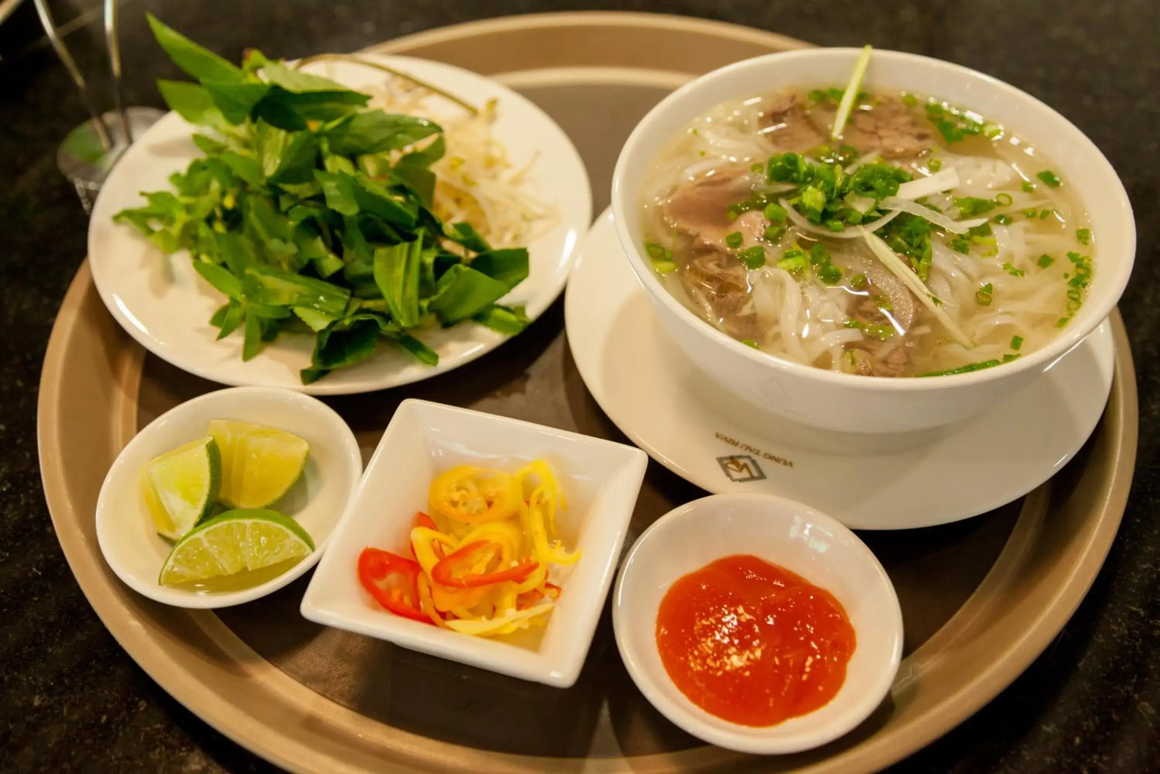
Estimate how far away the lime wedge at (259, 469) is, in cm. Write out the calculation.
Edge pixels: (218, 448), (309, 448)
Physical size ≈ 3.6 cm
Size in pixels = 309 - 218 = 91 px
Focal length ≈ 1040 px
Distance from the camera = focal length · physical size / size in pixels = 1040 · 3.6 / 91 = 41.1 cm
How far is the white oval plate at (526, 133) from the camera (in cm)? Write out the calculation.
Edge pixels: (106, 307), (581, 158)
Physical size ≈ 23.2 cm
Size in pixels = √((581 - 106)² + (307 - 158)²) = 498 px
Distance from the camera = focal length · physical size / size in pixels = 1040 · 23.2 / 498 = 48.4 cm
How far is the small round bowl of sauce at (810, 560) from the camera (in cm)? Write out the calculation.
Edge pixels: (612, 619), (902, 619)
Physical size ≈ 10.1 cm
Size in pixels = 902 - 612 = 290 px
Distance from the camera = focal length · physical size / size in pixels = 1040 · 10.1 / 290 = 36.2 cm
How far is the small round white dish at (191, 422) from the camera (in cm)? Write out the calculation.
Edge pixels: (97, 495), (353, 494)
Physical size ≈ 10.4 cm
Size in pixels = √((353 - 97)² + (495 - 494)²) = 256 px
Distance from the camera = focal length · physical size / size in pixels = 1040 · 10.4 / 256 = 42.2 cm
